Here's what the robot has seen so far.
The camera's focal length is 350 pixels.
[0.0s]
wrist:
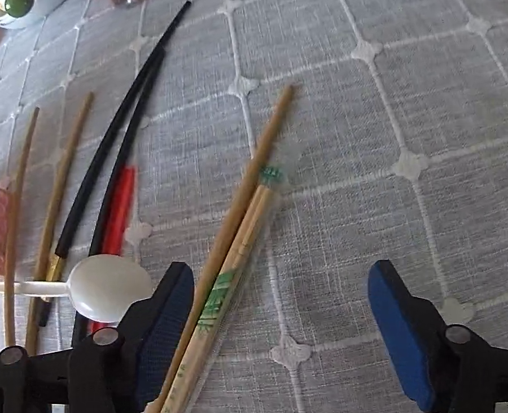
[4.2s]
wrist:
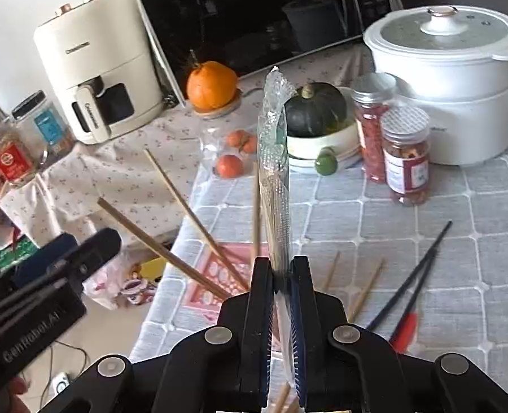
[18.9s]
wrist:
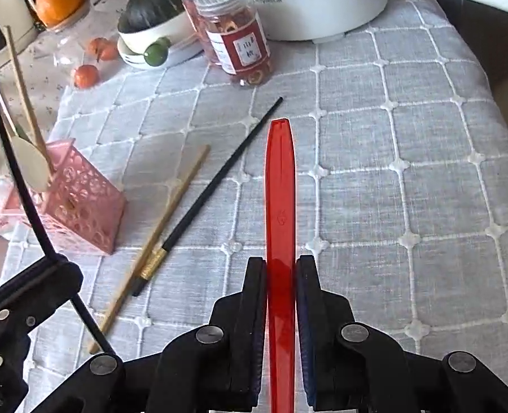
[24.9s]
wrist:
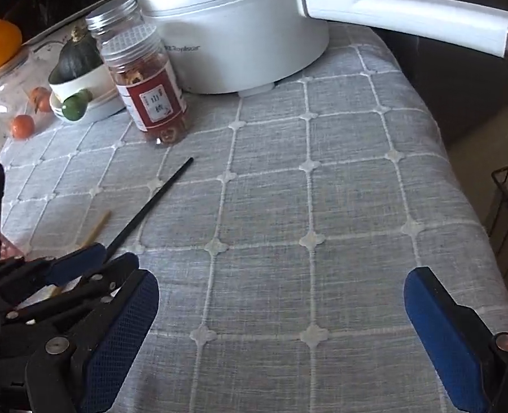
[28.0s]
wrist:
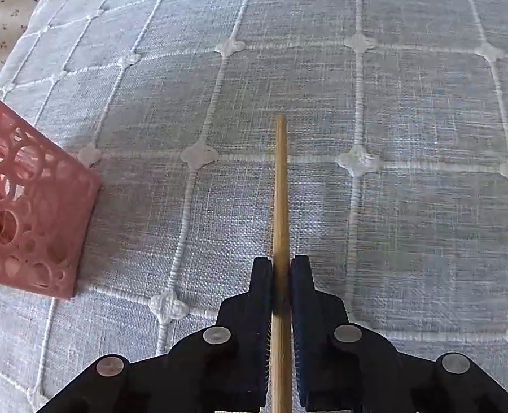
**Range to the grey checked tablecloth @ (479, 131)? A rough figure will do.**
Around 13 cm

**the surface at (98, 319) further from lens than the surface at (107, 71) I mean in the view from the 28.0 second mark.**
No

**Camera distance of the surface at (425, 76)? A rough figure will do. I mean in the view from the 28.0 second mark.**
Around 15 cm

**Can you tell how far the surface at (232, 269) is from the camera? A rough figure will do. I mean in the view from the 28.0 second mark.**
Around 14 cm

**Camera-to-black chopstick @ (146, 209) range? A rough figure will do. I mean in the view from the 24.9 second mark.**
Around 30 cm

